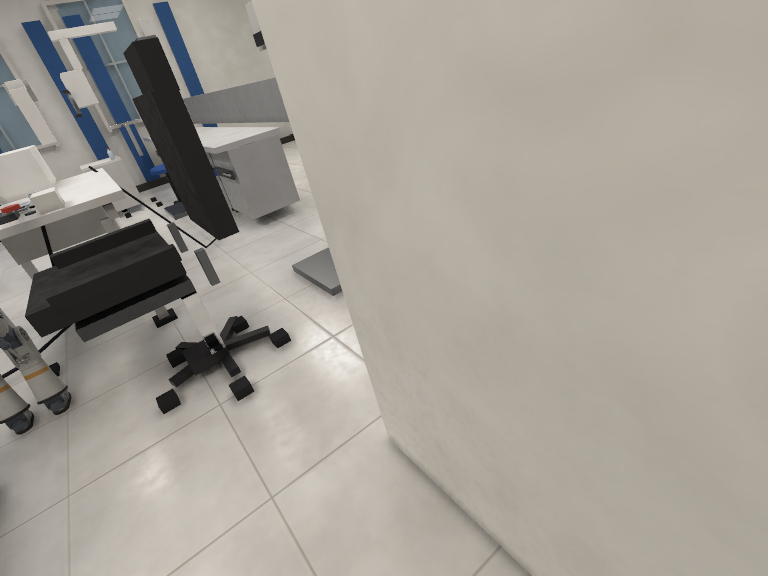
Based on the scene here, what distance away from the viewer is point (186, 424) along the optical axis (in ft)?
5.700

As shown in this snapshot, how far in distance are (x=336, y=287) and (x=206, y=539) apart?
140.2cm

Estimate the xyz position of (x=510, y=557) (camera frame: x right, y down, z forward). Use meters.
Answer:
(0.326, 0.695, 1.051)

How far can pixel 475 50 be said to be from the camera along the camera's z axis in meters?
0.457

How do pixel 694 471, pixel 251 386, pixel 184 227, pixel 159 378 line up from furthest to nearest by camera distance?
pixel 184 227 > pixel 159 378 > pixel 251 386 > pixel 694 471

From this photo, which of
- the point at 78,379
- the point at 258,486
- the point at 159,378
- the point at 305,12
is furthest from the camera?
the point at 78,379

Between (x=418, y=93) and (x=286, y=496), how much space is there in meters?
1.286

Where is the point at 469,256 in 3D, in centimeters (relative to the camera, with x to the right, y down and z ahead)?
(13.2, -4.9, 63.1)

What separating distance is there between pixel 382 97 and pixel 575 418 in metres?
0.565

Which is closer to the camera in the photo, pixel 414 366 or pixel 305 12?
pixel 305 12

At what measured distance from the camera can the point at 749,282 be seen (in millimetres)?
350

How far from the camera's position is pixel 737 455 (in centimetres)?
43.2

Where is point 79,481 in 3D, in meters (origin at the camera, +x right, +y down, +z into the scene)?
(-1.189, 0.755, 1.592)

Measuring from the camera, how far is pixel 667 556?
588mm

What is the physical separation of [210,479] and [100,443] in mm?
660

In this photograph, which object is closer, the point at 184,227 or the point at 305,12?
the point at 305,12

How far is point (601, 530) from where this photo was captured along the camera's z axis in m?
0.687

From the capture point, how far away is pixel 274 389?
1808 mm

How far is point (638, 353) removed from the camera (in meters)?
0.470

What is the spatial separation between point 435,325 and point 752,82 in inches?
23.23

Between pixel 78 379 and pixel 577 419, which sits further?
pixel 78 379

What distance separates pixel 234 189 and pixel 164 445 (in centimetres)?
268.8

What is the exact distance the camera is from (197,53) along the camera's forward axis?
22.086 feet
